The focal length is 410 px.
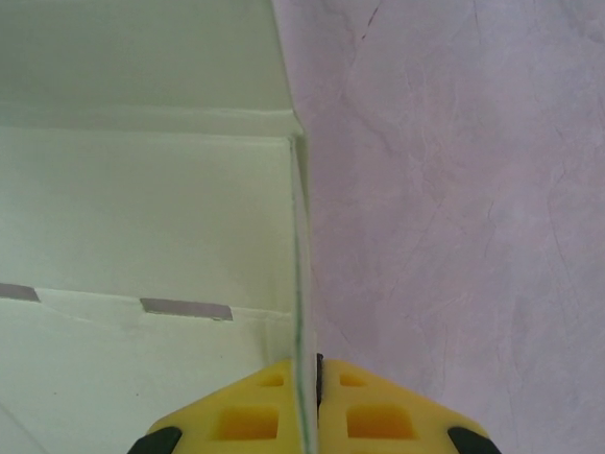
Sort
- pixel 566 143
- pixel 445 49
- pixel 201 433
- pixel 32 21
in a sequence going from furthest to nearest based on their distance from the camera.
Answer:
pixel 566 143 > pixel 445 49 > pixel 32 21 > pixel 201 433

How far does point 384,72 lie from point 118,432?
23.0cm

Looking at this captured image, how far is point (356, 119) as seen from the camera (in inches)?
8.24

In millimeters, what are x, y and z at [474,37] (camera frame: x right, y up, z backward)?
(92, 102, -217)

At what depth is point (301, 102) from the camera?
0.203m

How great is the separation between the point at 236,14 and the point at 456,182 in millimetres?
142

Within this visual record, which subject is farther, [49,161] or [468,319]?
[468,319]

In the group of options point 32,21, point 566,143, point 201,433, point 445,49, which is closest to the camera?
point 201,433

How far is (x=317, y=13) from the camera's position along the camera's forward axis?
200 millimetres

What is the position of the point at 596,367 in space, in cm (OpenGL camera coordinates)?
(18.8, -9.0, -25.7)

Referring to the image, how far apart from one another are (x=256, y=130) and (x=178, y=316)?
0.100 metres

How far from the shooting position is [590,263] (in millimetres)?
247

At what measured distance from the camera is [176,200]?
0.201m

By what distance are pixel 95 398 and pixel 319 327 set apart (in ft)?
0.388

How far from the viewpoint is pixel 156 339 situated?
205 millimetres

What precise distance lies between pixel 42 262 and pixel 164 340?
0.068 metres

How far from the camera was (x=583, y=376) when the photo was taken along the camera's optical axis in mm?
256

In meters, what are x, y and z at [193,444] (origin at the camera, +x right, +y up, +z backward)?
(-0.016, -0.032, -0.060)

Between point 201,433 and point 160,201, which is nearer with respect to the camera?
point 201,433

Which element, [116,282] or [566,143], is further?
[566,143]

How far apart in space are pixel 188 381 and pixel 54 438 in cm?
7.2

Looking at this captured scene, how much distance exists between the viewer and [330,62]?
203 mm

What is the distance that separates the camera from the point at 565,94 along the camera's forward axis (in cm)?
23.2
